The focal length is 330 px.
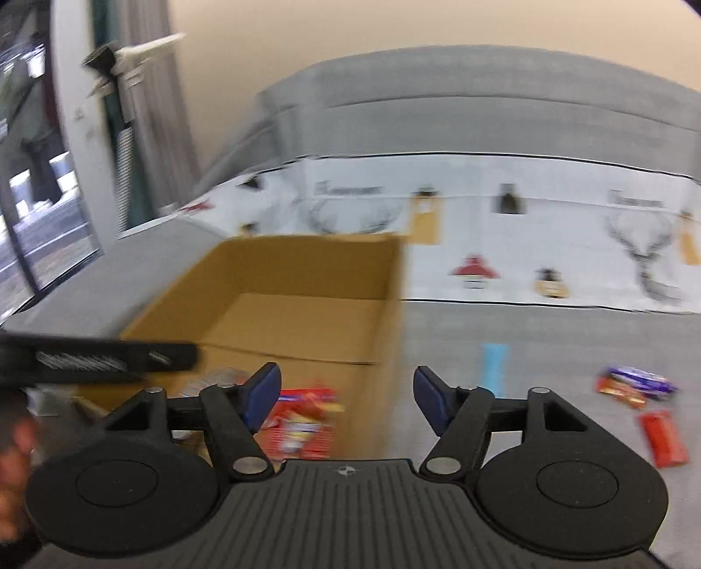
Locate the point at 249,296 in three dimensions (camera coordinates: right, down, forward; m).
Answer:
(-0.164, -0.001, 0.517)

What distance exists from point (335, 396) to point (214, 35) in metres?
1.10

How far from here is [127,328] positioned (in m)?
0.34

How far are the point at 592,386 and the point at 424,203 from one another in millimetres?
445

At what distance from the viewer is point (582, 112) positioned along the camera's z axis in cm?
45.9

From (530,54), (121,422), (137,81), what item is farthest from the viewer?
(137,81)

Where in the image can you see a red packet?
[662, 440]

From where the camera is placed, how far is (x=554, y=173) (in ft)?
1.68

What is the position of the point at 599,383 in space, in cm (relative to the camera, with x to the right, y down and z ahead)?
(30.9, 10.8, 31.0)

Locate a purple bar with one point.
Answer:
[638,381]

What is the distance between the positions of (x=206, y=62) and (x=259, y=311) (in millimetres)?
911

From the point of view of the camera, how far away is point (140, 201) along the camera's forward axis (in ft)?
2.59

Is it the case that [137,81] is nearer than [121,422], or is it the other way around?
[121,422]

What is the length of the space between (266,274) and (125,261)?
0.22 metres

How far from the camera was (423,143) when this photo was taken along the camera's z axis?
59.2 cm

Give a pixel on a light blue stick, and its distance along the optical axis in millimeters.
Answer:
[495, 366], 375 millimeters

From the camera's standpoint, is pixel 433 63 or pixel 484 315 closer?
pixel 484 315

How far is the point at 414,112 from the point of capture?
0.58 m

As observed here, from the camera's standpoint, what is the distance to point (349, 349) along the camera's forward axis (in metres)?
0.40

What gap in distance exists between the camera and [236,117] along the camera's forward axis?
86.7cm
